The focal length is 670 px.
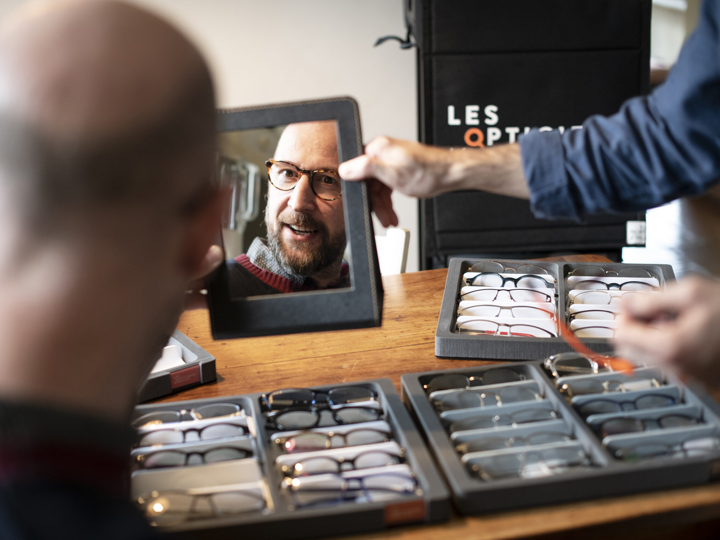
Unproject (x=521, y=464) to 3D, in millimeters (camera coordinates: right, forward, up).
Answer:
(251, 1045, -303)

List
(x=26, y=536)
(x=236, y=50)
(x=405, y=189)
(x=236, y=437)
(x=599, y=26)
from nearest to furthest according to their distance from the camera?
(x=26, y=536) < (x=236, y=437) < (x=405, y=189) < (x=599, y=26) < (x=236, y=50)

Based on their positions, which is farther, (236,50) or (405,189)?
(236,50)

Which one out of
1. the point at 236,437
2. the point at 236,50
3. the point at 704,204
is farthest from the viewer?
the point at 704,204

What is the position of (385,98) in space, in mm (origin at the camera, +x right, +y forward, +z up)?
(141, 3763, 961)

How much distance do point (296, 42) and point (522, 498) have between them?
3.10 m

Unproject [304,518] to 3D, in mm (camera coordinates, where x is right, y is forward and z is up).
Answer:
(-76, 915, -339)

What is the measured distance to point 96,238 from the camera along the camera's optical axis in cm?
60

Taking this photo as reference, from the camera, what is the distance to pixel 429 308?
173cm

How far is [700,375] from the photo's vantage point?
881mm

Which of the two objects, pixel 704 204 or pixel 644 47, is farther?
pixel 704 204

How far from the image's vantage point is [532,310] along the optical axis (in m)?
1.57

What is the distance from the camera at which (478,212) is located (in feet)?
9.14

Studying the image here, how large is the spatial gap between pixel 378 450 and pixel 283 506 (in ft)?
0.64

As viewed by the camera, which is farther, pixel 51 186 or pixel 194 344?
pixel 194 344

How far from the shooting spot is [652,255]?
14.2 feet

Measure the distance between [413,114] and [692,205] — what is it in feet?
9.43

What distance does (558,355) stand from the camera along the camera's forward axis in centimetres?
132

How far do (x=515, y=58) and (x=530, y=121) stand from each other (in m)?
0.25

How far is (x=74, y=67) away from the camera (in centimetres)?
59

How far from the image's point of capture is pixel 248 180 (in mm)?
1269

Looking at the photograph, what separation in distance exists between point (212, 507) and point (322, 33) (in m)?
3.11

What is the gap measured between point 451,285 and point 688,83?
28.1 inches
